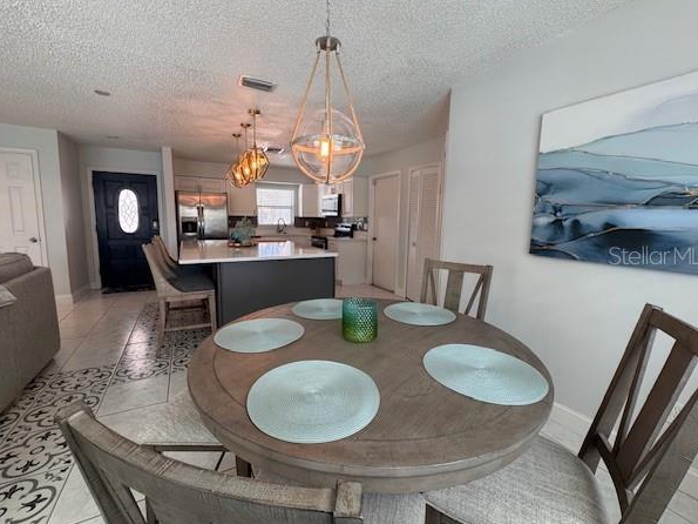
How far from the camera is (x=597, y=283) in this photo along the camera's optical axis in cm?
179

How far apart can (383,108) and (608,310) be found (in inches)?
97.8

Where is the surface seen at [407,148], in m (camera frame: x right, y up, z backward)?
(0.88, 1.71, -4.69)

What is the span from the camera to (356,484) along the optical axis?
354 mm

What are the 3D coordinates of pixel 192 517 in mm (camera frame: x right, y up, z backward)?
(-203, -331, -410)

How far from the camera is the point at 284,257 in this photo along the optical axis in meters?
3.06

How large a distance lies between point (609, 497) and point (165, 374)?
9.27 feet

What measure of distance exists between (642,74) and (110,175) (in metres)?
6.51

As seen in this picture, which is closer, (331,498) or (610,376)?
(331,498)

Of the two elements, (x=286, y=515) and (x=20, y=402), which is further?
(x=20, y=402)

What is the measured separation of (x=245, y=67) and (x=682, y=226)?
2.73 m

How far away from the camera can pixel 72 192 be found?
4.50 metres

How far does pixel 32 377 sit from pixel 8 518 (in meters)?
1.20

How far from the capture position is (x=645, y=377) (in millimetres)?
1673

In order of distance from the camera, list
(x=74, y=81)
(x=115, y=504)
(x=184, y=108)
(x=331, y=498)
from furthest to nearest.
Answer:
(x=184, y=108), (x=74, y=81), (x=115, y=504), (x=331, y=498)

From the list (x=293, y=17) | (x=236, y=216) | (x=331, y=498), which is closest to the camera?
(x=331, y=498)

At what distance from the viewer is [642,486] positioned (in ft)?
2.23

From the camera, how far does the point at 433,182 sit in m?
4.23

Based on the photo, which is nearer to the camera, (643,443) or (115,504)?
(115,504)

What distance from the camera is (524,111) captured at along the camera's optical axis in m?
2.05

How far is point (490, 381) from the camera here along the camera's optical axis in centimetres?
95

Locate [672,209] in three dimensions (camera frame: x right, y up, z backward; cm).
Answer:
(152, 25, -149)

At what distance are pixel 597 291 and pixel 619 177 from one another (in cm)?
62
